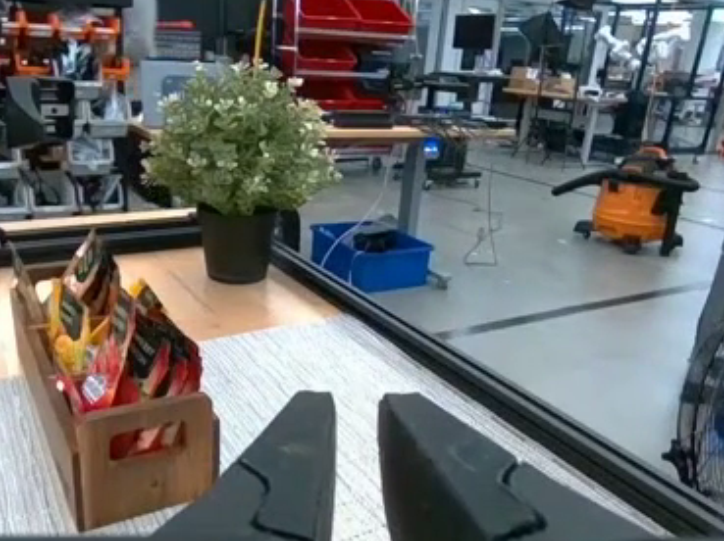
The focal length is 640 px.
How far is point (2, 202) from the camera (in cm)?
219.3
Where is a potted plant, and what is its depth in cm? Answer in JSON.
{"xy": [240, 159], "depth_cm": 57.6}
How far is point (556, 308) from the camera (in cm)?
298.4
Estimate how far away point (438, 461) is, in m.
0.076
